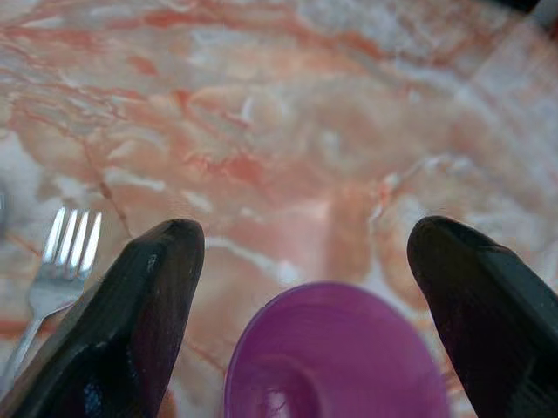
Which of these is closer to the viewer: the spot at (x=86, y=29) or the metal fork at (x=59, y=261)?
the metal fork at (x=59, y=261)
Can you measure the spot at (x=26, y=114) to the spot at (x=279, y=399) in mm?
approximately 232 millimetres
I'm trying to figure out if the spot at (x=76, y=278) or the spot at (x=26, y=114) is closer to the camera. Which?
the spot at (x=76, y=278)
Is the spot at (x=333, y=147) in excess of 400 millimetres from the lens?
no
